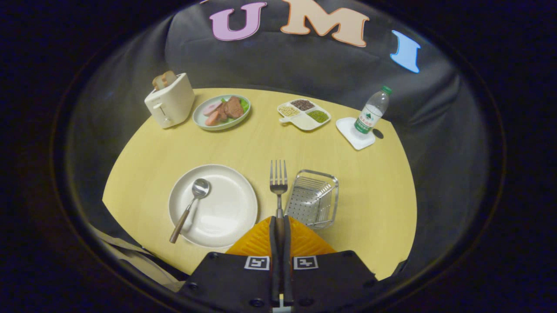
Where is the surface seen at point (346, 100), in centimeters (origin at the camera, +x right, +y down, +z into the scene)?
(33.2, -36.1, 60.5)

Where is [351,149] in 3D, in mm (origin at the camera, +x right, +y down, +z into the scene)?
(223, -47, 411)

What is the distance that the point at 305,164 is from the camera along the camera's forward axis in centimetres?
37.3

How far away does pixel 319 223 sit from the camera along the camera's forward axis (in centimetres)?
25.8

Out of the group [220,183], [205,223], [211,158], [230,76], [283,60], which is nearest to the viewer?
[205,223]

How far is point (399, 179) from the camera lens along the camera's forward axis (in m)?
0.359

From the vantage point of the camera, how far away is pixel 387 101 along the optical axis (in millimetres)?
282

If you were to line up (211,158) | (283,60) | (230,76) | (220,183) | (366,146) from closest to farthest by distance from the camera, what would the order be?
(220,183) → (211,158) → (366,146) → (283,60) → (230,76)

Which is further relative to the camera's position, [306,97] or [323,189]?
[306,97]

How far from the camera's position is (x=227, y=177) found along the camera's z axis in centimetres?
32.4

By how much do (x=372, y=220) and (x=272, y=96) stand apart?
0.635m

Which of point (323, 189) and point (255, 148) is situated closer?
point (323, 189)

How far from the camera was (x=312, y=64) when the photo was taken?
1.573 feet

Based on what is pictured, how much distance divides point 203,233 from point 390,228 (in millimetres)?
490

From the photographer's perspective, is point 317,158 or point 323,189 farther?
point 317,158

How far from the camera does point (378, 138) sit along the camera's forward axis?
17.59 inches

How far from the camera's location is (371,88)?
48.9cm

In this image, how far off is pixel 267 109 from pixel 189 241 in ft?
1.805

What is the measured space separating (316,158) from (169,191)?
424 mm

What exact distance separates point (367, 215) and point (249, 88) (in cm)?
82.5

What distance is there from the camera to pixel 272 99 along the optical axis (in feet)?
1.788

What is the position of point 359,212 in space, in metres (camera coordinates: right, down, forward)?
(0.197, 0.147, 0.301)

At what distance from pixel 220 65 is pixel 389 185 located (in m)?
0.963
